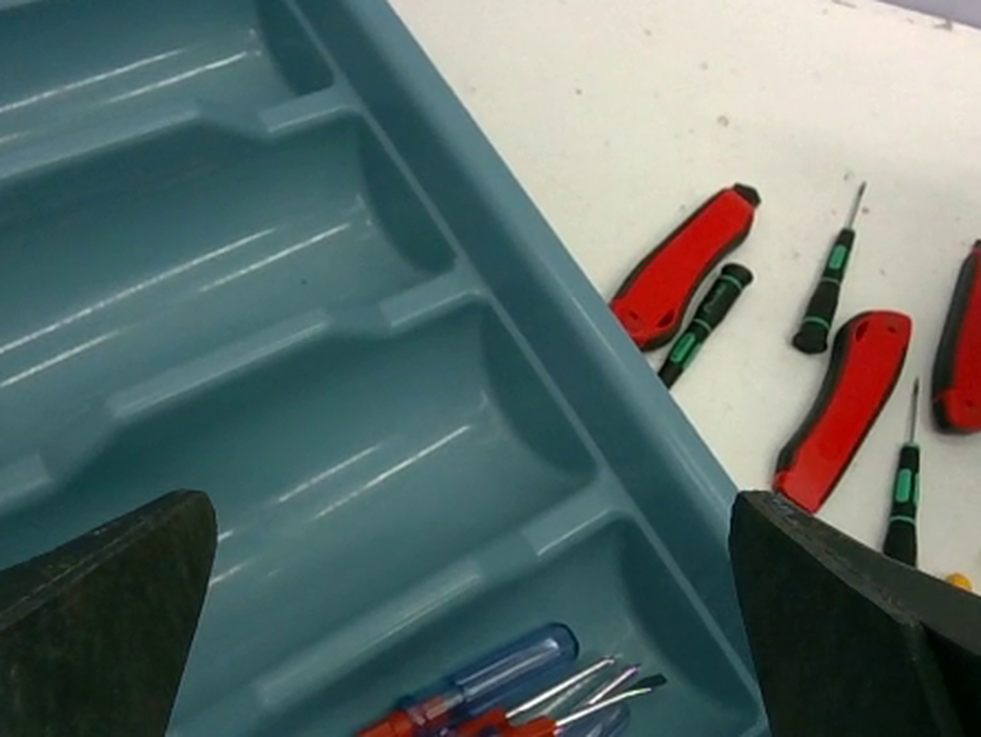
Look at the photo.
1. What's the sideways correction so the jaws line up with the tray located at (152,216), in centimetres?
Close to 15.6 cm to the left.
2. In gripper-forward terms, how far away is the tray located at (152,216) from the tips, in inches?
About 9.5 in, forward only.
